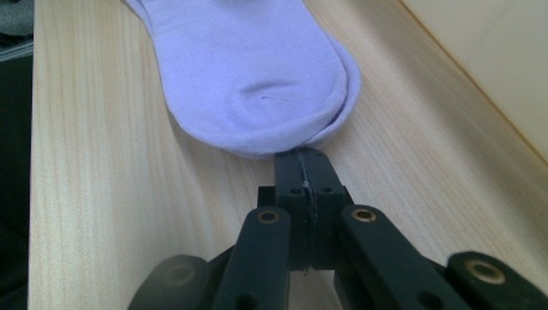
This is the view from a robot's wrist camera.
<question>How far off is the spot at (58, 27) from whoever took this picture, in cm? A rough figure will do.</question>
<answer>17 cm</answer>
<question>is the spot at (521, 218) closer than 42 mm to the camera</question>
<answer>nope</answer>
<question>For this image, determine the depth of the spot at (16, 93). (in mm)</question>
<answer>257 mm</answer>
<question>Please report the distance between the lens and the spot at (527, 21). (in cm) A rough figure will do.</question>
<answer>10 cm</answer>
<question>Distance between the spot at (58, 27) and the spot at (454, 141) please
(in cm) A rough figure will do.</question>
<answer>22 cm</answer>
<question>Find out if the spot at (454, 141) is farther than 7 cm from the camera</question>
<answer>yep</answer>
